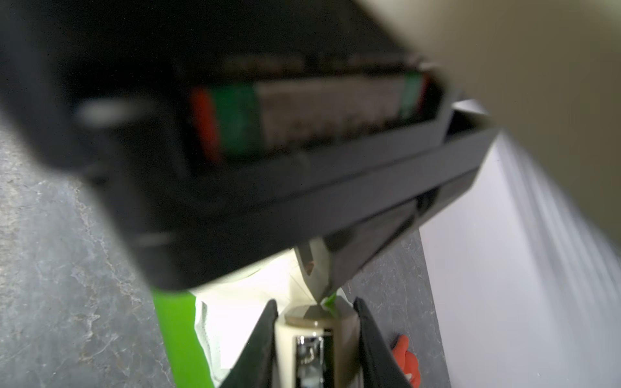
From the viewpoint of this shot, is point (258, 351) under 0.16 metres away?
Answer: yes
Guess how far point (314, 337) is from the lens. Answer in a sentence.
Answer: From where the picture was taken, point (314, 337) is about 0.066 metres away.
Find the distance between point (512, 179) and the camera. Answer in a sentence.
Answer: In camera coordinates, point (512, 179) has a depth of 0.332 metres.
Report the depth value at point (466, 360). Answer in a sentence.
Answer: From the viewpoint of this photo, point (466, 360) is 0.378 metres away.
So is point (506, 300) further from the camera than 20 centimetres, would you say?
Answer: yes
